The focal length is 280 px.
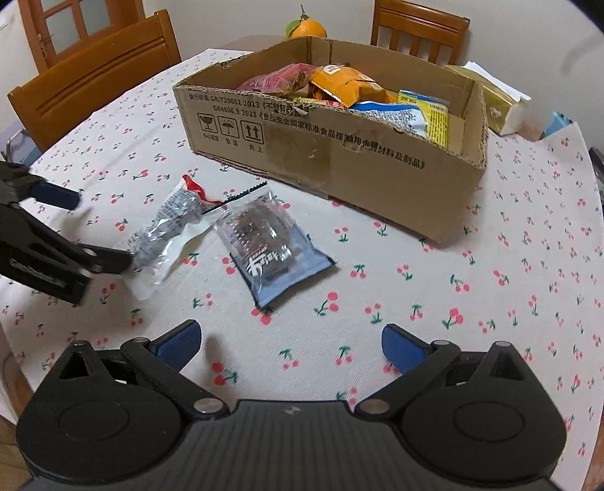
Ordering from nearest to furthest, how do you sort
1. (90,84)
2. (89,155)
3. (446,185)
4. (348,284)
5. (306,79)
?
(446,185), (348,284), (306,79), (89,155), (90,84)

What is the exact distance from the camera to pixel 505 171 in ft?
0.835

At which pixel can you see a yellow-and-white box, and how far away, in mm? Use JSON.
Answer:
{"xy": [501, 102], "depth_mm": 267}

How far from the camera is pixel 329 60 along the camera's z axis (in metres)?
0.333

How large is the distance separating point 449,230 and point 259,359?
15.3 cm

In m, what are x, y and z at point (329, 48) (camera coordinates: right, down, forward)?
(0.053, -0.299, 0.316)

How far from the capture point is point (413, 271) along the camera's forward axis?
0.185 meters

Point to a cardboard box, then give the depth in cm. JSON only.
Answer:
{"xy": [339, 159], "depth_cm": 18.1}

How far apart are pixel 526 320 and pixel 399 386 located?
0.183 metres

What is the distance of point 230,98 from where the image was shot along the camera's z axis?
181 millimetres

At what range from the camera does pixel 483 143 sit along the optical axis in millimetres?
150

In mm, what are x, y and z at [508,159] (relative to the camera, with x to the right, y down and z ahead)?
(284, -130, 270)

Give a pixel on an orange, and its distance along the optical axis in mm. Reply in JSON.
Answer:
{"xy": [305, 27], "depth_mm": 394}

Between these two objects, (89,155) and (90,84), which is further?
(90,84)

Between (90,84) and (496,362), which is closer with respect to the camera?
(496,362)

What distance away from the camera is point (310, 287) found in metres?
0.180

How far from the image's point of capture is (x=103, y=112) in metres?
0.347

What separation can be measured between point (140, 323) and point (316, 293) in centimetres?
12.0

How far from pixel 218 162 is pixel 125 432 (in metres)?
0.247

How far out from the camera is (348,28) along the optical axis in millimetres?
913
